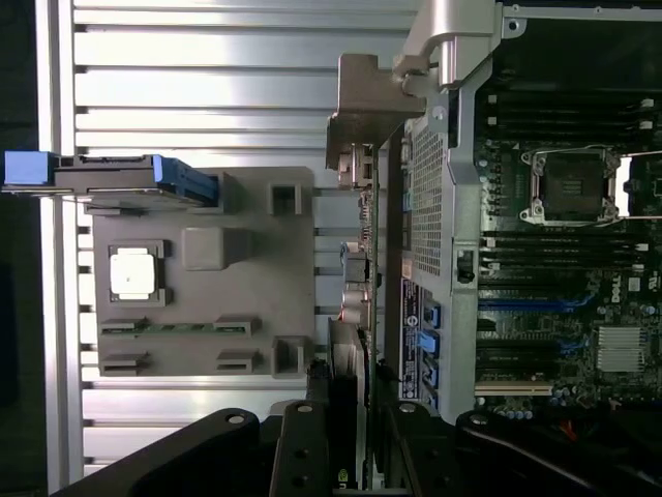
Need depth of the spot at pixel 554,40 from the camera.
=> 0.275m
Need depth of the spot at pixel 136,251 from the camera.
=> 0.389m
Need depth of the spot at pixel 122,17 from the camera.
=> 0.398m
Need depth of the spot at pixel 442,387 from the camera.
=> 0.263m
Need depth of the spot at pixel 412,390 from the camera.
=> 0.400m
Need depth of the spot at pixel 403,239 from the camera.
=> 0.389m
